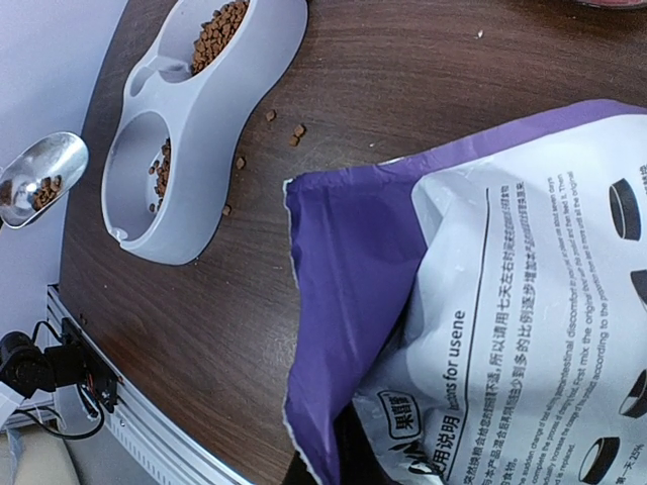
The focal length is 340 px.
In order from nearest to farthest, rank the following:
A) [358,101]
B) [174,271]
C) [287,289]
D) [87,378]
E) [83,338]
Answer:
[358,101] < [287,289] < [174,271] < [87,378] < [83,338]

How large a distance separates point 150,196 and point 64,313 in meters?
0.357

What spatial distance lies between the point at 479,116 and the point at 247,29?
0.179 meters

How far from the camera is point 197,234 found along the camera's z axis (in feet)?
0.922

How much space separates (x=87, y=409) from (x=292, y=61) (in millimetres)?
600

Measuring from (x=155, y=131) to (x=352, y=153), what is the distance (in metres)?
0.211

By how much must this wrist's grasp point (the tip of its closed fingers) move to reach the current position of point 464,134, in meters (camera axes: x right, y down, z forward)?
(0.084, -0.121, 0.106)

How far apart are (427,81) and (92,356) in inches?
20.77

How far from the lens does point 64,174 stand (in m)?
0.232

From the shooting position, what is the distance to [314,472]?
0.062 metres

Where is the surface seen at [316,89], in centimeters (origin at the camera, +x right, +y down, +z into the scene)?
(-0.9, -11.7, 24.9)

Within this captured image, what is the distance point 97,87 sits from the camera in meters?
0.451

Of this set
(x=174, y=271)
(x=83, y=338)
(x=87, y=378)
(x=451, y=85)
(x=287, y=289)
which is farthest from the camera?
(x=83, y=338)

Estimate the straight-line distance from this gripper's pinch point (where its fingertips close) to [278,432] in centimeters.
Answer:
19.9

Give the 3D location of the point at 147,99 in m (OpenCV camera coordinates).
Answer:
(-0.171, -0.133, 0.274)

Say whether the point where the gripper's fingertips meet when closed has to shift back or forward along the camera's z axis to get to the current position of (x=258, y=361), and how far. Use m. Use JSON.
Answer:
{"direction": "forward", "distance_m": 0.173}

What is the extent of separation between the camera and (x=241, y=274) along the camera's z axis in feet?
0.904

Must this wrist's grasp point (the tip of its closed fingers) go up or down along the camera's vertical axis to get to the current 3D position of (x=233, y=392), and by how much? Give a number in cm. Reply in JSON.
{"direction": "down", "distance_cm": 8.1}

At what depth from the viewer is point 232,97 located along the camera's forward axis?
254 mm

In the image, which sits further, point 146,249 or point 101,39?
point 101,39

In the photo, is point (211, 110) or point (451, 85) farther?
point (211, 110)

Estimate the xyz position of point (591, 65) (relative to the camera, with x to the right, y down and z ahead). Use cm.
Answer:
(17.1, -11.4, 15.6)

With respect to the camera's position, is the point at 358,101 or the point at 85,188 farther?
the point at 85,188

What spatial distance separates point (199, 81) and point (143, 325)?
271 millimetres

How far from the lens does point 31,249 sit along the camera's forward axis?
459mm

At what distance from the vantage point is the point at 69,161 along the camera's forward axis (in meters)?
0.232

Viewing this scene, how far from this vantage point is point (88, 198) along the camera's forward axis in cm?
42.8
